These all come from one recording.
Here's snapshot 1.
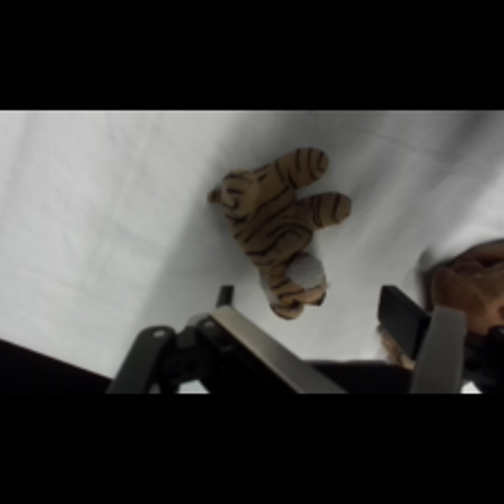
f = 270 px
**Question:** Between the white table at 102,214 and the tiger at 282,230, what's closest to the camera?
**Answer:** tiger

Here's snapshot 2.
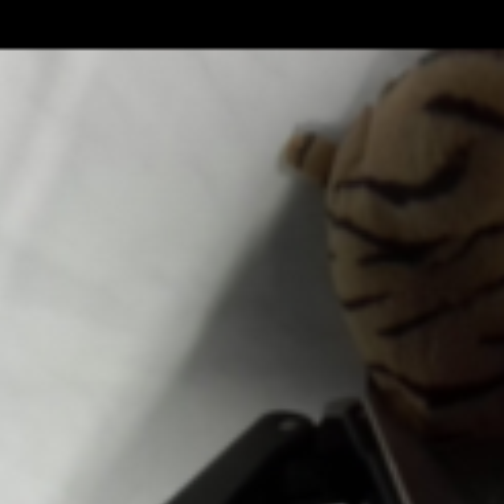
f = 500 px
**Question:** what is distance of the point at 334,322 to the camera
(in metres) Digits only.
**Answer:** 0.167

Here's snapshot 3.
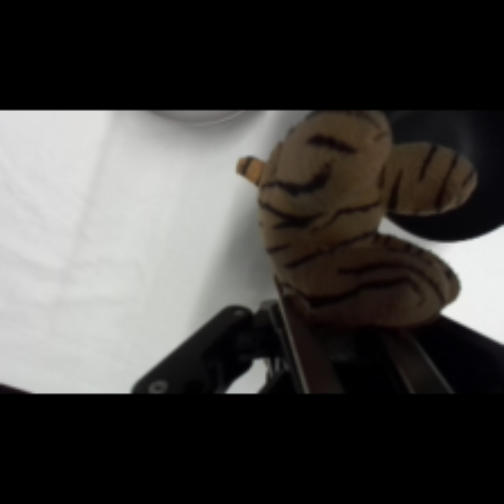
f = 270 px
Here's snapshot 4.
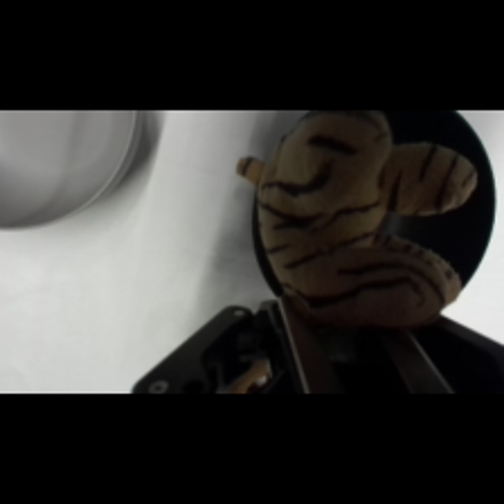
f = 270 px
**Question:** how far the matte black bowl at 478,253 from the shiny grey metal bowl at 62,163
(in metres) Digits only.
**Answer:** 0.340

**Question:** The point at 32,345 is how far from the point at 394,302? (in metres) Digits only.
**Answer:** 0.310

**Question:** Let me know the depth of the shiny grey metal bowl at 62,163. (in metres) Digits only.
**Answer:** 0.230

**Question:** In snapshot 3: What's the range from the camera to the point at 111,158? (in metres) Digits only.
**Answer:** 0.298

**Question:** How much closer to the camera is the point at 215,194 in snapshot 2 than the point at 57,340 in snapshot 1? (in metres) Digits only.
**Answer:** 0.128

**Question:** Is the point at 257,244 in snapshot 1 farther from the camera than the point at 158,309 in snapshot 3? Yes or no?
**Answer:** No

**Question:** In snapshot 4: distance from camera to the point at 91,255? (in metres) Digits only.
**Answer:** 0.244

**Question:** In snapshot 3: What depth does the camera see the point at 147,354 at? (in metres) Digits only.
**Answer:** 0.343

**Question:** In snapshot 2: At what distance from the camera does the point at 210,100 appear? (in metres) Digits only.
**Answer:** 0.157

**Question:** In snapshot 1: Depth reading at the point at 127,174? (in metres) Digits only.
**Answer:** 0.244

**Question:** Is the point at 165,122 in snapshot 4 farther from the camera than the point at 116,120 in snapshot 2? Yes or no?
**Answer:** Yes

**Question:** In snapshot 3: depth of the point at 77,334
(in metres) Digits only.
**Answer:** 0.335

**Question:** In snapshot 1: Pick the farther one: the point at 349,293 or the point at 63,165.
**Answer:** point at 349,293

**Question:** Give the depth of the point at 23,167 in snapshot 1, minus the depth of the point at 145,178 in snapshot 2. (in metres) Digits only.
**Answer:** 0.075

